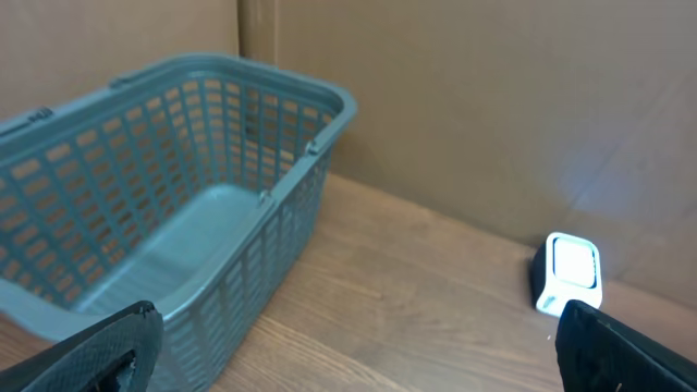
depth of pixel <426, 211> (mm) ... 763
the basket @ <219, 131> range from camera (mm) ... 627
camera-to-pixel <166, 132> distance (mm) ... 534
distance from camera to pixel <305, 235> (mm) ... 578
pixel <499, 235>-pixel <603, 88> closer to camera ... pixel <603, 88>
